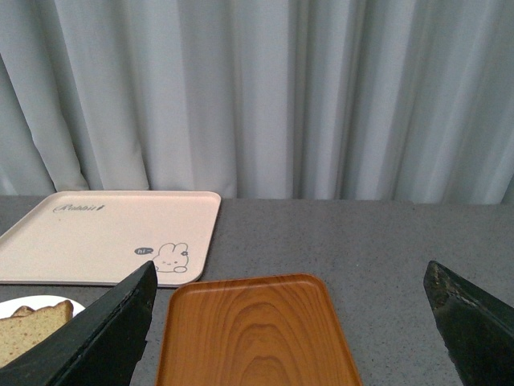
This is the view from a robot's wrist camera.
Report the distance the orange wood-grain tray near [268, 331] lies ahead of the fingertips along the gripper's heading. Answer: Around 7in.
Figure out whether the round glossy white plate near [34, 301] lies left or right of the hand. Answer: Left.
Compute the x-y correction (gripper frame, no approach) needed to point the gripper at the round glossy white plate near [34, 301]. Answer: Left by 12in / down by 10in.
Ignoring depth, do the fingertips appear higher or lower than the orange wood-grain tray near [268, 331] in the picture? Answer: Higher.
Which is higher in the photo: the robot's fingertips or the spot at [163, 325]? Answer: The robot's fingertips.
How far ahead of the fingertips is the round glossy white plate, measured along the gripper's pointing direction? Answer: Around 8in.
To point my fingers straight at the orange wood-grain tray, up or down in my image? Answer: Down.
